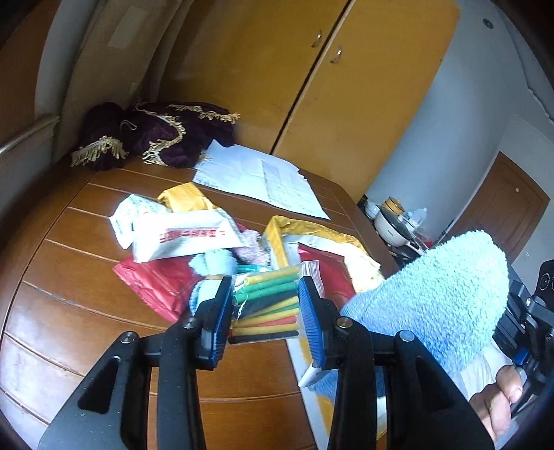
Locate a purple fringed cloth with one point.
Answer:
(155, 135)
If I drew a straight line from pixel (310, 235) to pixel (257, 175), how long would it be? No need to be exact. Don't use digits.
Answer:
nine inches
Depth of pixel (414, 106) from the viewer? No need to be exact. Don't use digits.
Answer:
twenty-two inches
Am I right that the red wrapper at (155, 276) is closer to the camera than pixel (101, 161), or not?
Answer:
yes
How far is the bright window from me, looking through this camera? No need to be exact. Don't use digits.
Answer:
not in the image
